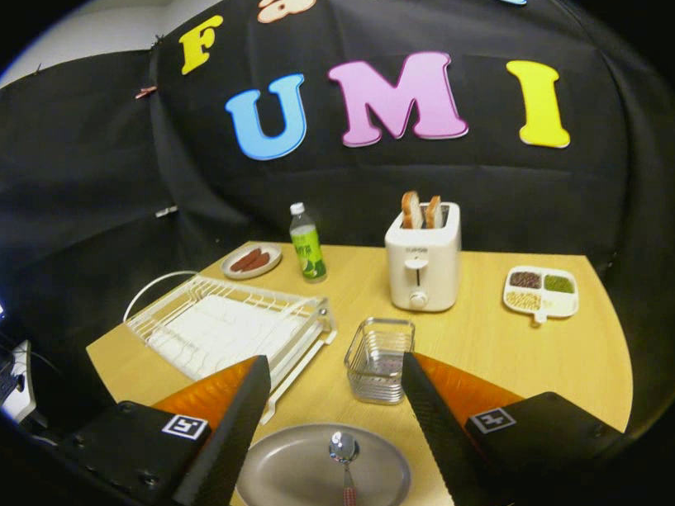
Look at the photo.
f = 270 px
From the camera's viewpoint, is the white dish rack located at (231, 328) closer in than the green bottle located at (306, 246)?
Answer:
yes
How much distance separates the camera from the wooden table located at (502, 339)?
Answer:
That's 34.6 cm.
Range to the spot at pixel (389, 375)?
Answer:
Its depth is about 27.1 cm.
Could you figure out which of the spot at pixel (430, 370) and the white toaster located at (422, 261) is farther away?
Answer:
The white toaster located at (422, 261) is further away.
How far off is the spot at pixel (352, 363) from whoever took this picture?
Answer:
29.4 cm from the camera.
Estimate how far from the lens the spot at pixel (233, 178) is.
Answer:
Roughly 90.3 cm.
